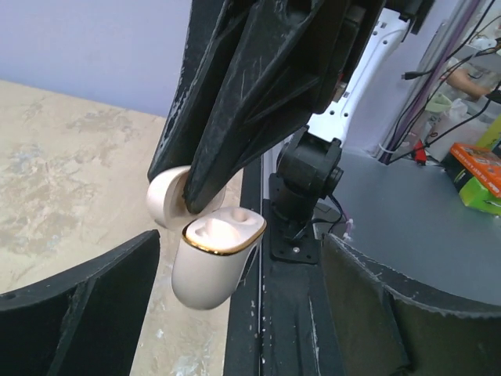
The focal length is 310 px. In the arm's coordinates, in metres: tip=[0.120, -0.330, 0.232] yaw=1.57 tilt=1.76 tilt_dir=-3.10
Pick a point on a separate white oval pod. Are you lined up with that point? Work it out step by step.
Separate white oval pod: pixel (218, 240)
Spot straight below the gripper: (238, 240)
Error right in the image ~ -0.011 m
Error up in the image ~ -0.031 m
Image right, in the arm's axes = (cos(yaw), sin(yaw)) = (cos(1.57), sin(1.57)) = (0.001, 1.000)
Image up, in the arm's axes = (-sin(yaw), cos(yaw)) = (-1.000, 0.001)
Move = error right * image right + error up * image up = -0.011 * (0.001, 1.000) + (-0.031) * (-1.000, 0.001) = (0.031, -0.011) m
New position = tip + move = (0.120, -0.330) + (0.031, -0.011) = (0.151, -0.341) m
Length of the move = sqrt(0.031**2 + (-0.011)**2) = 0.033 m
Lined up (within 0.02 m)? 0.033 >= 0.02, so no
